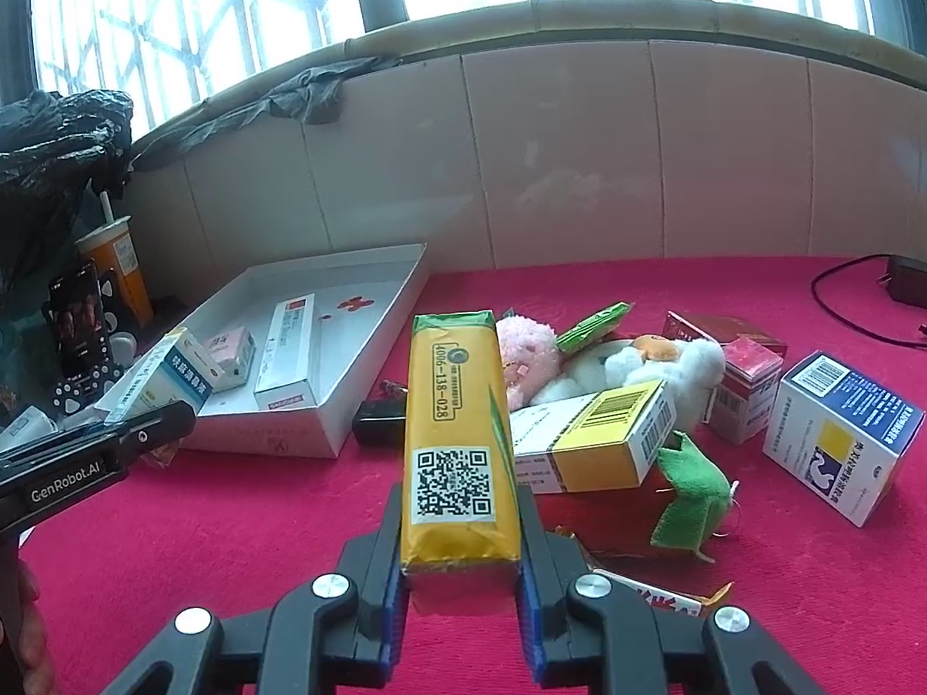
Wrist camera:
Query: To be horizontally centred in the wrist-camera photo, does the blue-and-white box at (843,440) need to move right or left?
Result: left
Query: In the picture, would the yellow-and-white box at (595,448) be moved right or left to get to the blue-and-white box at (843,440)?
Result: right
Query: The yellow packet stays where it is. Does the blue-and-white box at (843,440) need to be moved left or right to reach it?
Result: left
